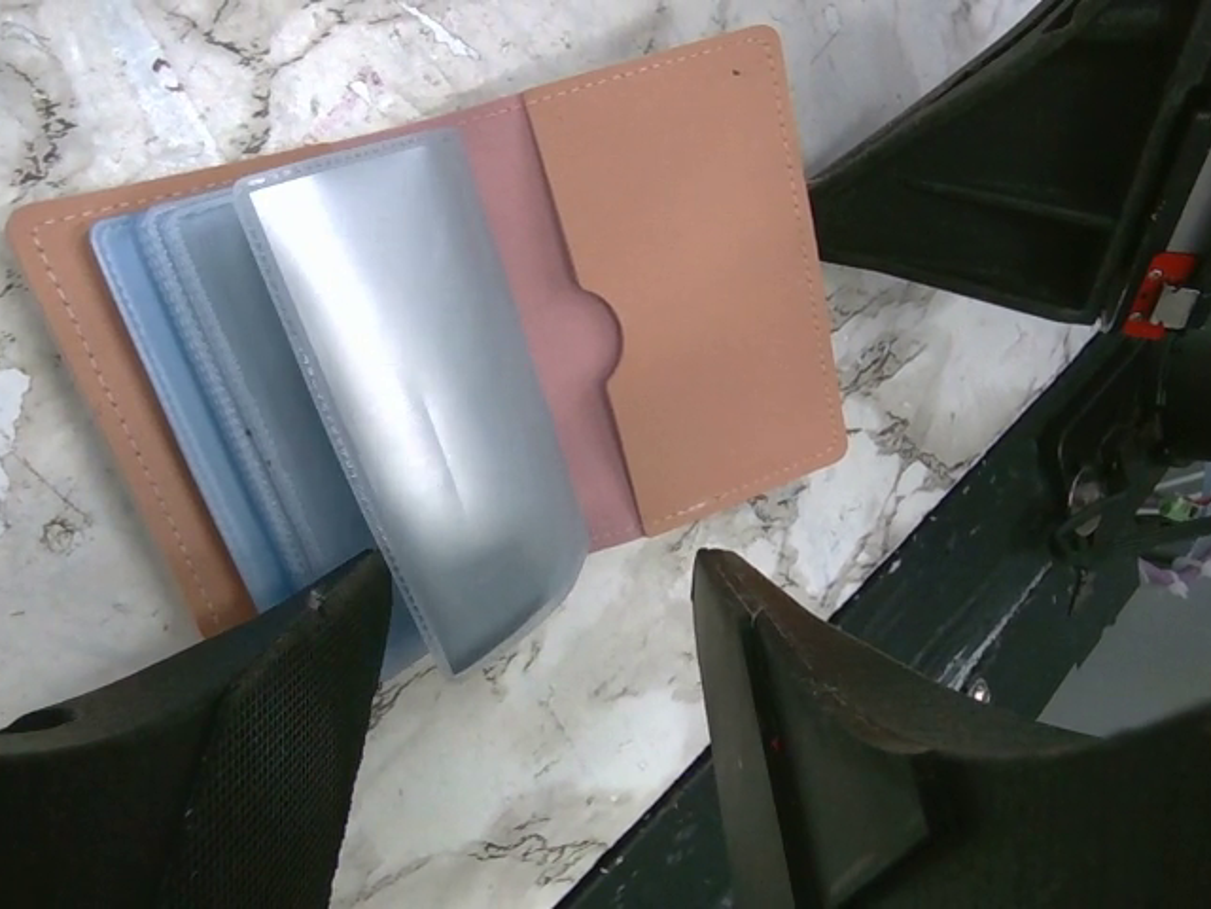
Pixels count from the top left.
Roughly how long would you say the card holder at pixel (364, 218) is? Give it in centimeters. Tell me briefly.
Around 9.5 centimeters, longest side.

